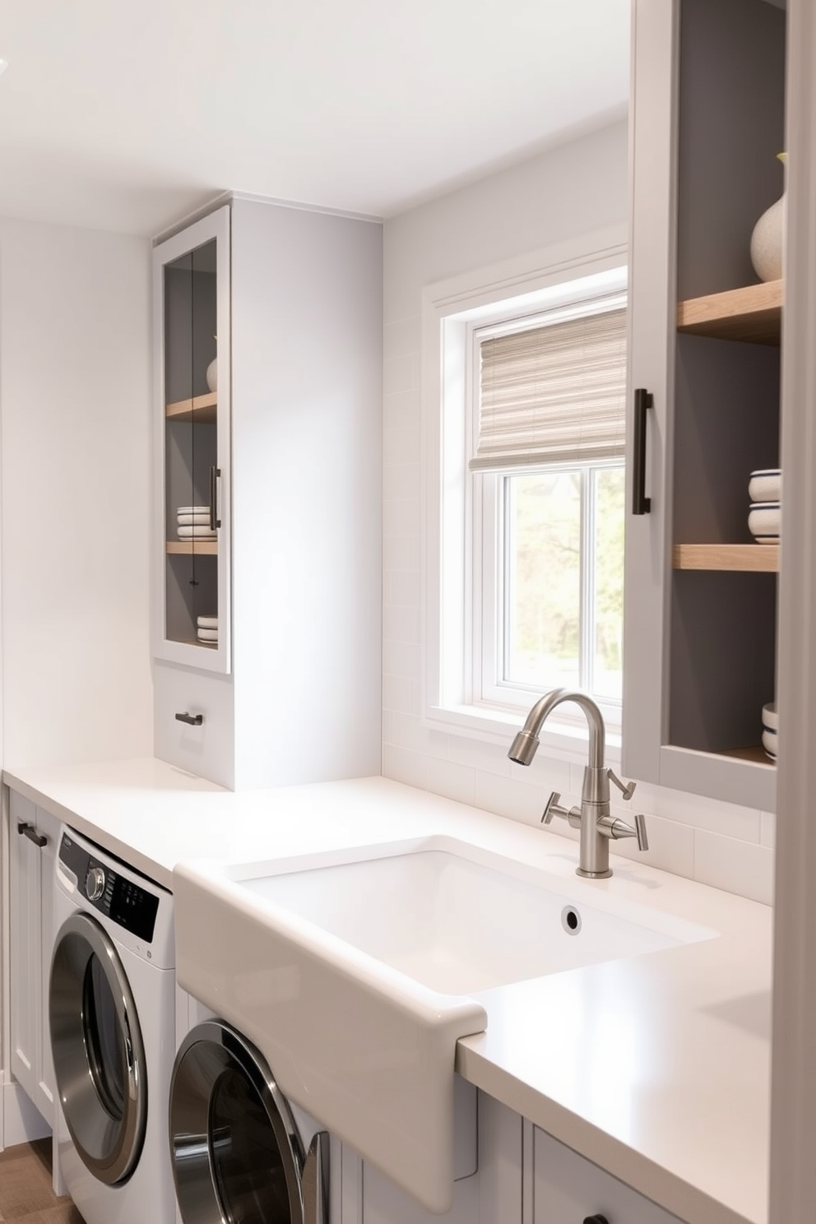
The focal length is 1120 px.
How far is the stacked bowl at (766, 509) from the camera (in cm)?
138.1
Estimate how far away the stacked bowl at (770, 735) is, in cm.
139.8
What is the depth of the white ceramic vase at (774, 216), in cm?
138.7
